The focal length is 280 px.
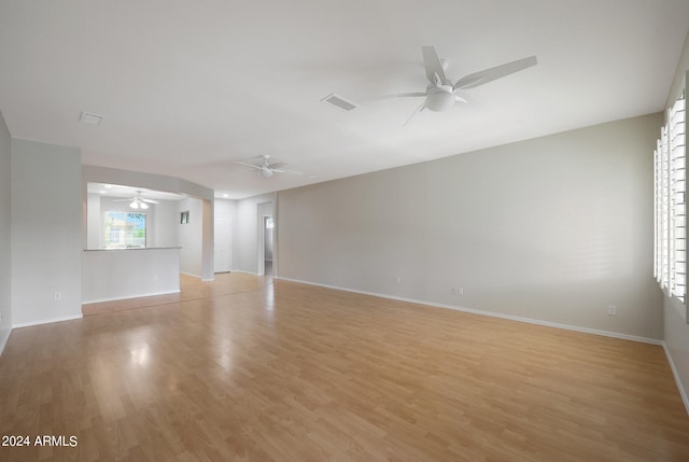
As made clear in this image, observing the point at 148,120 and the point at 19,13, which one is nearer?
the point at 19,13

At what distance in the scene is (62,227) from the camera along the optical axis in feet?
14.6

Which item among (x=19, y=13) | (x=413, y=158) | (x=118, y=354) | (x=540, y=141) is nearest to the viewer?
(x=19, y=13)

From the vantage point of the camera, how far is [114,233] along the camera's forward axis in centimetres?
1015

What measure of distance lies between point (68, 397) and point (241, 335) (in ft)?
5.66

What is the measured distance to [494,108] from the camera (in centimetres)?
320

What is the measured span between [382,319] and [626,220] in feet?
11.6

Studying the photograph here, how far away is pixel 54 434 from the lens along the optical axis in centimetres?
187

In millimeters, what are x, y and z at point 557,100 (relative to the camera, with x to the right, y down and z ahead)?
(2335, -1431, 3070)

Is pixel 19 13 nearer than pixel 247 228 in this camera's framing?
Yes

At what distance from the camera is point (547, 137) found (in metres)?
4.16

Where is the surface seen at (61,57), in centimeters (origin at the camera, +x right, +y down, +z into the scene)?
(-222, -136, 220)

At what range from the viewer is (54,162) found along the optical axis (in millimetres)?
4367

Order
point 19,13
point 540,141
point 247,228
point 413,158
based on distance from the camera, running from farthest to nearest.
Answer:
point 247,228 > point 413,158 > point 540,141 > point 19,13

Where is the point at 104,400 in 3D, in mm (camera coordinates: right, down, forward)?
(-1943, 1371, 2268)

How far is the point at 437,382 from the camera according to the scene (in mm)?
2557

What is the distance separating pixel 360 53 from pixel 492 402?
9.79 ft

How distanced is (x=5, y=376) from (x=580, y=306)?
6645 millimetres

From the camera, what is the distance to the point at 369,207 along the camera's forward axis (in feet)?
21.5

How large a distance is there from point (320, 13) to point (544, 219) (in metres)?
4.14

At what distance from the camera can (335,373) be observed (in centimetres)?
274

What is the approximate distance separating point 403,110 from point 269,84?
151 centimetres
